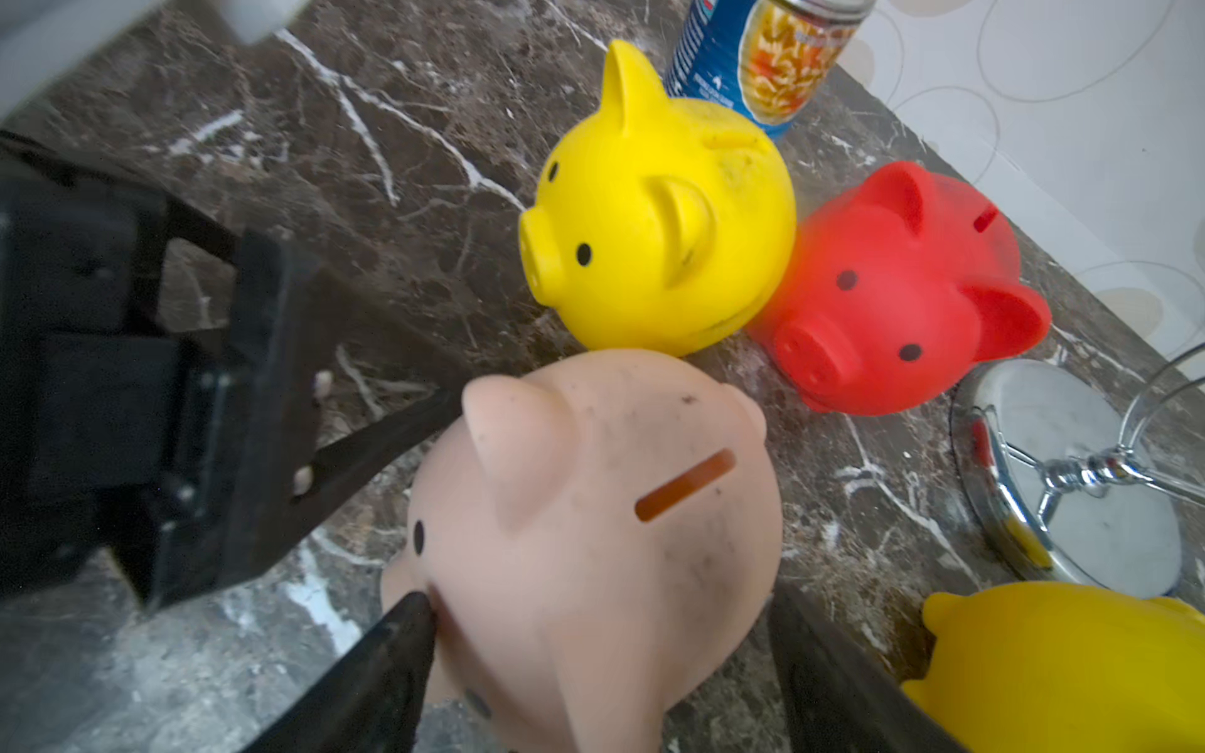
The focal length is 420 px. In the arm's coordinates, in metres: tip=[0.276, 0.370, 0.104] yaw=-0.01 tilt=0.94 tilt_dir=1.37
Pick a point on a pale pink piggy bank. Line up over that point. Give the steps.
Pale pink piggy bank: at (592, 553)
Going straight down, the gripper lands at: (602, 614)
Error right in the picture ≈ -0.006 m
Error up in the picture ≈ 0.011 m
Picture right, in the arm's axes = (cos(yaw), sin(yaw)) = (cos(-0.01), sin(-0.01)) = (1.000, -0.010)
Picture up, in the arm's axes = (-sin(yaw), cos(yaw)) = (0.010, 1.000)
Move = error right × picture right + error up × picture up = -0.006 × (1.000, -0.010) + 0.011 × (0.010, 1.000) = (-0.006, 0.011) m
Goal = tip + move = (0.276, 0.370) + (-0.006, 0.011) = (0.270, 0.381) m
Distance to move = √((-0.006)² + 0.011²) = 0.013 m
Already lined up (within 0.02 m)? 0.013 < 0.02, so yes
